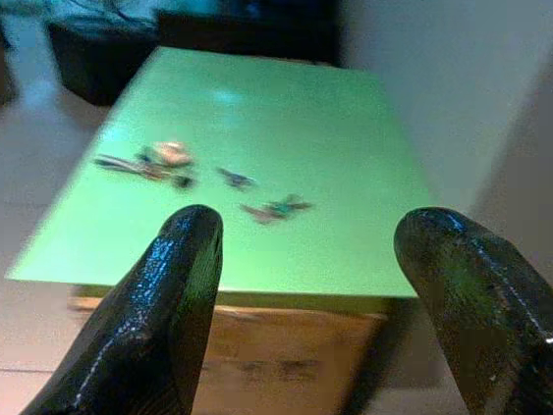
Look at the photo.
Operator: Let me check the distance from the spot at pixel (216,172) to the spot at pixel (255,175).
[A] 22 millimetres
[B] 48 millimetres
[C] 10 millimetres
[D] 5 millimetres
Robot: [B] 48 millimetres
Operator: Let me check the distance from the spot at pixel (311,286) to the spot at pixel (526,325).
[A] 89 millimetres
[B] 47 millimetres
[C] 318 millimetres
[D] 168 millimetres
Robot: [C] 318 millimetres
Operator: Let me check the distance from the spot at pixel (328,343) to the spot at pixel (516,115).
[A] 460 millimetres
[B] 758 millimetres
[C] 170 millimetres
[D] 279 millimetres
Robot: [D] 279 millimetres
Operator: Work out how far the spot at pixel (255,175) is from the camera's viewpoint.
[A] 245 millimetres
[B] 994 millimetres
[C] 494 millimetres
Robot: [C] 494 millimetres
